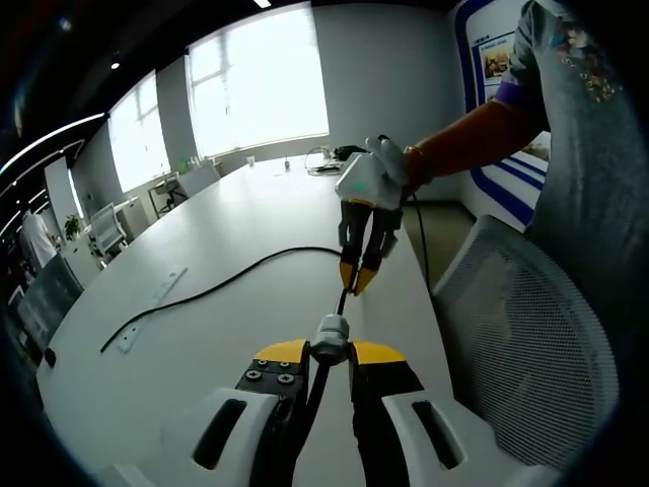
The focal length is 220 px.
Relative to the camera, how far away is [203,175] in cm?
146.4

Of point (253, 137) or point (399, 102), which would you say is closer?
point (399, 102)

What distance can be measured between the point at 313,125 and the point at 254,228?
1.98m

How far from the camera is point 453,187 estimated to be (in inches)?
88.32

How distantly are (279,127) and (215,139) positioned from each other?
0.95m

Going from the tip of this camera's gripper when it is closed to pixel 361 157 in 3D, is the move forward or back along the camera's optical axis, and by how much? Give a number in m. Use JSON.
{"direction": "forward", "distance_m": 0.098}

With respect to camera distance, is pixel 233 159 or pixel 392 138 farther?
pixel 233 159

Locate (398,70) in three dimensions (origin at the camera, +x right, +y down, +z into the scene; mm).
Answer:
(707, -1771, 1559)

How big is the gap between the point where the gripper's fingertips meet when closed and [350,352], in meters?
0.01

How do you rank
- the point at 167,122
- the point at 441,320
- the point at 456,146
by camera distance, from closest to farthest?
the point at 456,146 < the point at 441,320 < the point at 167,122

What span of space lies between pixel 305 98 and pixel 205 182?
1.43 metres

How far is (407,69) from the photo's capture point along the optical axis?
1531 mm

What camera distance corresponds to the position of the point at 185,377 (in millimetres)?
231

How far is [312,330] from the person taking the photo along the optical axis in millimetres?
311

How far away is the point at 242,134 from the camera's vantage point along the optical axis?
89.84 inches

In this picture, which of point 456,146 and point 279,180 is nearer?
point 456,146

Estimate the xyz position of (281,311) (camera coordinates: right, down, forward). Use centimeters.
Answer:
(-7.9, 11.3, 34.8)

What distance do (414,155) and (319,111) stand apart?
223.7 cm

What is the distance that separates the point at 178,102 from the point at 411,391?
11.746 ft

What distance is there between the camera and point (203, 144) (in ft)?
7.86

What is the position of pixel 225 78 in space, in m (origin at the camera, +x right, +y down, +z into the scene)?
(-1.289, -2.095, 1.865)

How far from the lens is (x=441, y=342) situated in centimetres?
25.5

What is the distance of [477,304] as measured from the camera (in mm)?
242

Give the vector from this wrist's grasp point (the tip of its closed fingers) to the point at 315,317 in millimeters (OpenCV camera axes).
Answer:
(-23, 56, 217)

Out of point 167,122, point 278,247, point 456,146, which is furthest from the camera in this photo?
point 167,122

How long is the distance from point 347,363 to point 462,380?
0.17m

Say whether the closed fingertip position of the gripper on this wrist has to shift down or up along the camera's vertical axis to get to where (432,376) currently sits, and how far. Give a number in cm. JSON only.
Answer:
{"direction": "down", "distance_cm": 11.0}
